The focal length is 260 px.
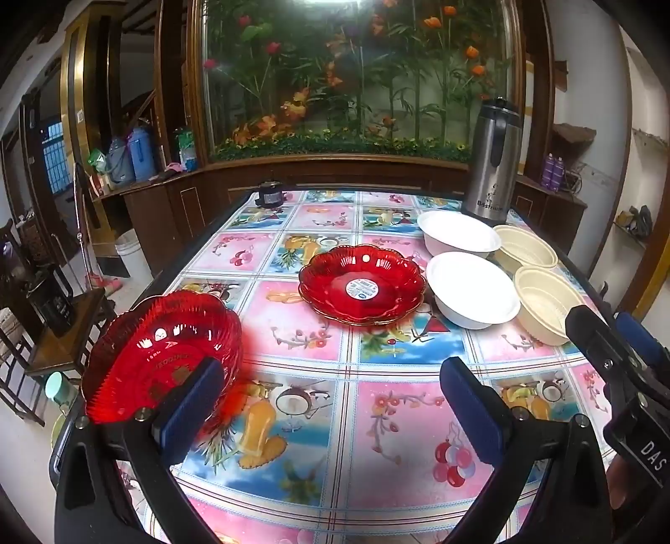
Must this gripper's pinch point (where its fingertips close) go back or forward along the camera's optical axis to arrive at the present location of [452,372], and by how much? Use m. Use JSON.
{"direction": "back", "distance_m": 0.035}

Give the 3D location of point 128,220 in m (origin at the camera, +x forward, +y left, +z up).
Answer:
(1.500, 1.579, 0.494)

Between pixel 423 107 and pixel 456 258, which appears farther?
pixel 423 107

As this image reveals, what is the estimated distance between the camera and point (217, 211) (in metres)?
1.374

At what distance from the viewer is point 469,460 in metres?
0.157

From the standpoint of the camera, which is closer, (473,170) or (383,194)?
(473,170)

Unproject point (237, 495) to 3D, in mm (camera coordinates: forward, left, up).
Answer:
(142, 74, -166)

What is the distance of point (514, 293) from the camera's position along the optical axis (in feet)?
0.863

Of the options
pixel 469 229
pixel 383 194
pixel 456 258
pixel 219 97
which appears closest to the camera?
pixel 456 258

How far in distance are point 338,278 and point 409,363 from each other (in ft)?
0.517

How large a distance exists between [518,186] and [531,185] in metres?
0.081

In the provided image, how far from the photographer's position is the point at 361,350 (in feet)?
0.862

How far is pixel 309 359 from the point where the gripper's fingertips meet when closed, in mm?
135

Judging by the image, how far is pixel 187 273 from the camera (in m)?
0.383

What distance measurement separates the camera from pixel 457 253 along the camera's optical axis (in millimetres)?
319

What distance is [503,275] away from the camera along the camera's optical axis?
0.290 meters

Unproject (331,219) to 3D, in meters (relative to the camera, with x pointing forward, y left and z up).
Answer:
(0.520, 0.000, 0.133)

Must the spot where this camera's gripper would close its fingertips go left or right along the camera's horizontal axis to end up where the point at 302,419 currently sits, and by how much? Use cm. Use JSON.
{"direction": "left", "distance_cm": 2.5}

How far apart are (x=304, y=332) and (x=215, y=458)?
166 mm

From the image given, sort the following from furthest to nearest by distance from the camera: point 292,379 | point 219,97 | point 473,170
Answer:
point 219,97
point 473,170
point 292,379

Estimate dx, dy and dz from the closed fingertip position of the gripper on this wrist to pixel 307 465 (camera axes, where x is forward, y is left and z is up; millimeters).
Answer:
(38, 19, -110)

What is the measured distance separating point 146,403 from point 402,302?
314mm

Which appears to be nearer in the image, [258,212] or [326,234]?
[326,234]

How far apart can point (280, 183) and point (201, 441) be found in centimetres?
54.3

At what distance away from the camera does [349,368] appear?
0.806 feet

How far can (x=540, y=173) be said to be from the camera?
1.022 meters

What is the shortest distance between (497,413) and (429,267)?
0.814 ft
